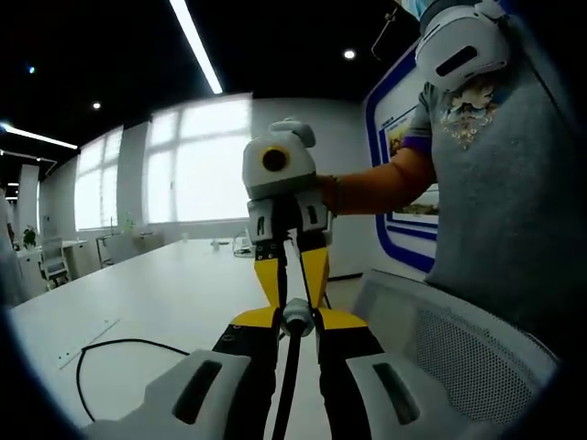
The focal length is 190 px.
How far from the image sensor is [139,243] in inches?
77.85

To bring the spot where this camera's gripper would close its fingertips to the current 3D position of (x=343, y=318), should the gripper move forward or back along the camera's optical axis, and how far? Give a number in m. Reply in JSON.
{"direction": "back", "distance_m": 0.023}

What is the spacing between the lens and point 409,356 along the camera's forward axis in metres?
0.197

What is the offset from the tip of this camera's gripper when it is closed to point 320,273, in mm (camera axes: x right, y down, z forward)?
(15, -19, 26)

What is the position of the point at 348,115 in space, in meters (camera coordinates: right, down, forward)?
(0.769, -1.558, 2.469)

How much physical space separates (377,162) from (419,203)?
3.241 feet

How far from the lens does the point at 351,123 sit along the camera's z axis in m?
2.475

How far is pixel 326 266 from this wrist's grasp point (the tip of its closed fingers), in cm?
4.6

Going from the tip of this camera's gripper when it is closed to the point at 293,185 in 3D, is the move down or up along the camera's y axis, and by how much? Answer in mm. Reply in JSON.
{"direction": "up", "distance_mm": 96}

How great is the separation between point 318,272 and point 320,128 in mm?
2708

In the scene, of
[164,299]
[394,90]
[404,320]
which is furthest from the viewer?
[394,90]

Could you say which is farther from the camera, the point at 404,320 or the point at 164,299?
the point at 164,299

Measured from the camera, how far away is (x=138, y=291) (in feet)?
1.779

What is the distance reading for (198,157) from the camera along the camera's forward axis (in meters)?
2.486

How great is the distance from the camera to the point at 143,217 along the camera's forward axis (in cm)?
241.2

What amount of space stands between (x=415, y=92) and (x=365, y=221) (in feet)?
5.886

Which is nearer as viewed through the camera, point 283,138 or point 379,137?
point 283,138

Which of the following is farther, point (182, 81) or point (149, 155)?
point (149, 155)

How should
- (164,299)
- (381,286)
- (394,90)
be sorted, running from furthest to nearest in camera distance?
(394,90)
(164,299)
(381,286)

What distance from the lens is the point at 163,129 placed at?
8.022ft

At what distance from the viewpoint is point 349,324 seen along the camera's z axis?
8.6 cm

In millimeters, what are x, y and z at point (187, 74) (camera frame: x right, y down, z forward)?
(-1609, -2186, 1929)

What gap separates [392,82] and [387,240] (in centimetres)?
190.3

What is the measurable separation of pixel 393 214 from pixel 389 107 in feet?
4.119

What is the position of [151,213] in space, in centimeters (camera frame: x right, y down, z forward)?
(-229.2, -13.1, 247.9)

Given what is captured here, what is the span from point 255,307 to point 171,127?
3258 millimetres

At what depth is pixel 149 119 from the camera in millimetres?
2371
